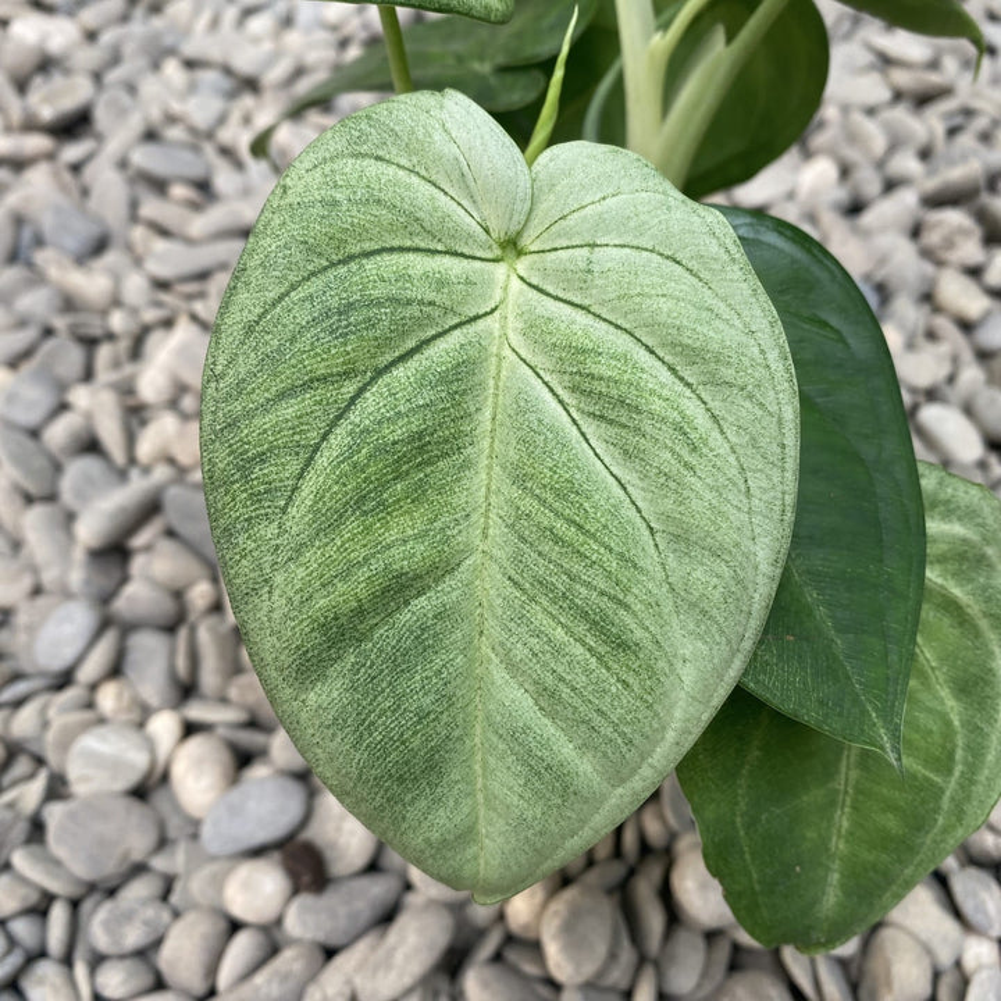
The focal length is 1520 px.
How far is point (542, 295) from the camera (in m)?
0.27
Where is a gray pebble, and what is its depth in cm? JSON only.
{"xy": [342, 909], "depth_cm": 41.9}
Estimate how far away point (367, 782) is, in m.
0.28
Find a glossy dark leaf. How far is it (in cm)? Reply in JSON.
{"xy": [839, 505], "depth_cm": 32.1}
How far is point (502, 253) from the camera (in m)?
0.28
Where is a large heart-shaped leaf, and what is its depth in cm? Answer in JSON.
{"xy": [497, 481], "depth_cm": 26.9}
